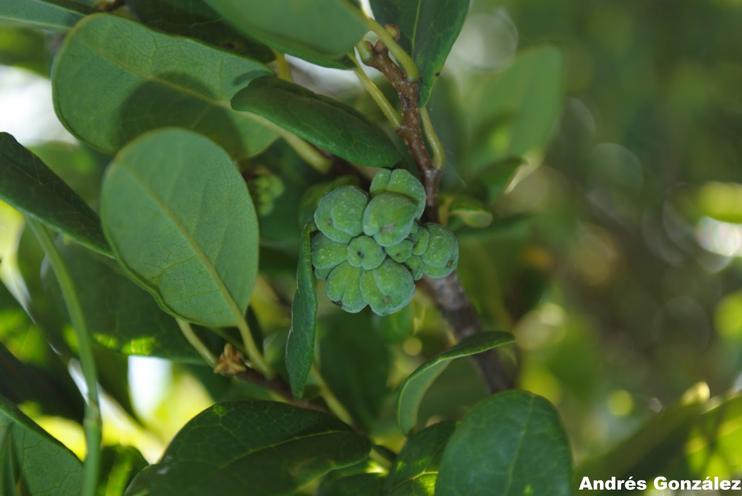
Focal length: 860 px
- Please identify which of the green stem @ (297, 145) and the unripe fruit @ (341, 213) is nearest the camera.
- The unripe fruit.
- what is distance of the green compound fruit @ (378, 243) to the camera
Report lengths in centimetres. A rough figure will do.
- 23 cm, roughly.
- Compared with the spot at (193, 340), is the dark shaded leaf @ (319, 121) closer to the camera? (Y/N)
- Y.
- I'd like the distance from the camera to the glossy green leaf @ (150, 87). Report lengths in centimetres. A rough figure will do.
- It's about 24 cm away.
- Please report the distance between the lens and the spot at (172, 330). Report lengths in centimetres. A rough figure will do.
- Depth: 27 cm.
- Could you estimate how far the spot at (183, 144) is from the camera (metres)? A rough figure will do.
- 0.21 m.
